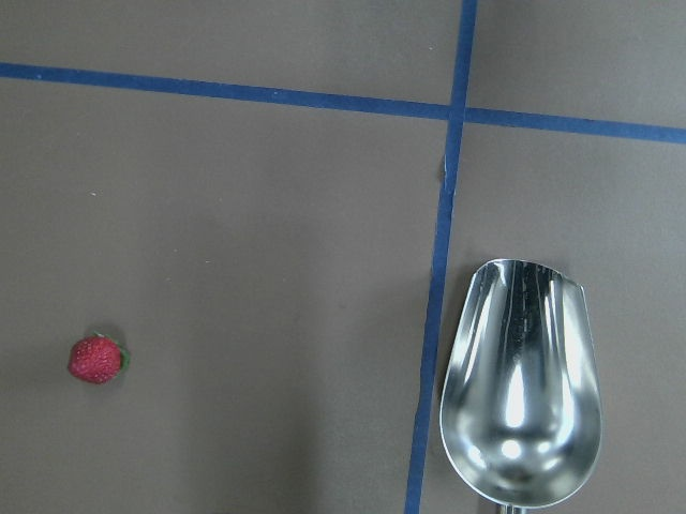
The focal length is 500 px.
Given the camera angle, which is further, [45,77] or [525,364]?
[45,77]

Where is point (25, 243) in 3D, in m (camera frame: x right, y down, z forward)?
(-0.220, -0.008, 0.341)

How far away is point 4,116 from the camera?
1.113ft

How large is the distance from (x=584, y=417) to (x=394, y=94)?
0.24m

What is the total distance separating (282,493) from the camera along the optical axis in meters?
0.34

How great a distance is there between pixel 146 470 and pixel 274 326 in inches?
5.30

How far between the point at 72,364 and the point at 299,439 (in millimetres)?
155

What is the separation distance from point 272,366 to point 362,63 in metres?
0.21

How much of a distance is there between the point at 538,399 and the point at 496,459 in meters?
0.05

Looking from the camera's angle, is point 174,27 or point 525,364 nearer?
point 525,364

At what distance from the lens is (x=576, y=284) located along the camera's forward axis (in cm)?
31.8

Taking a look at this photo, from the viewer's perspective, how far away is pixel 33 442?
1.127 ft

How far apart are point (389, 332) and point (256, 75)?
0.639 feet

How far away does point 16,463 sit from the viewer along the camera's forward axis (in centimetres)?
34.4

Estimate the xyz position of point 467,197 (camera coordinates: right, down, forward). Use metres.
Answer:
(0.082, -0.039, 0.330)

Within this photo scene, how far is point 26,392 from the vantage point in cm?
34.3

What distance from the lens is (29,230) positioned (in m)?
0.34

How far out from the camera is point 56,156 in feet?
1.11

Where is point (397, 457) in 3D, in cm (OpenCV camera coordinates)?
(3.6, 13.7, 33.6)

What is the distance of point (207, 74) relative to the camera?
0.33 metres

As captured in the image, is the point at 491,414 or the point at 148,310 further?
the point at 148,310
